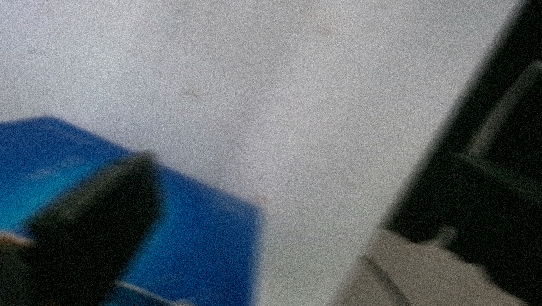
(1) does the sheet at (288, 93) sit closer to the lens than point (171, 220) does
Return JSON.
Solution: {"estimate": false}
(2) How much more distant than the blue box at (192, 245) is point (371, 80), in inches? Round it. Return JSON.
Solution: {"estimate_in": 3}
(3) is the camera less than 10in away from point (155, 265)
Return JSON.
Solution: {"estimate": true}
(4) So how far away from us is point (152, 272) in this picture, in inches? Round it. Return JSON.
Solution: {"estimate_in": 7}
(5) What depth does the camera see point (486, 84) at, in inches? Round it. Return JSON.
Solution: {"estimate_in": 15}
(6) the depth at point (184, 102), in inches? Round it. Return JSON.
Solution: {"estimate_in": 12}
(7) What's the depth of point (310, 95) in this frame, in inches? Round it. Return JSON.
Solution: {"estimate_in": 12}
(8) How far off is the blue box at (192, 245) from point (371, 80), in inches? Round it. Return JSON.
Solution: {"estimate_in": 9}
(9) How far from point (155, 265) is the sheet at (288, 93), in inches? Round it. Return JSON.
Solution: {"estimate_in": 8}
